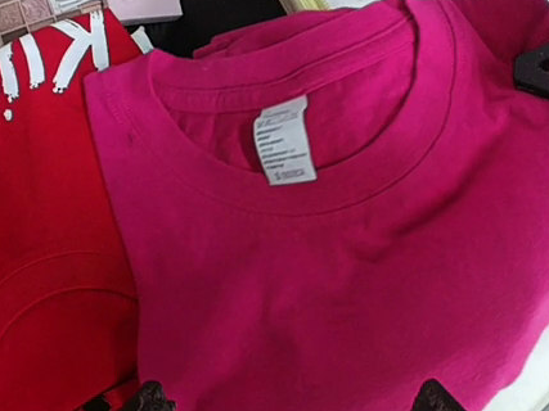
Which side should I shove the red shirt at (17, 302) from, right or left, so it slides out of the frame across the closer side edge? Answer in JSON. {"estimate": "right"}
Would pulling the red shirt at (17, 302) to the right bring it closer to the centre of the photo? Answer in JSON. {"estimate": "yes"}
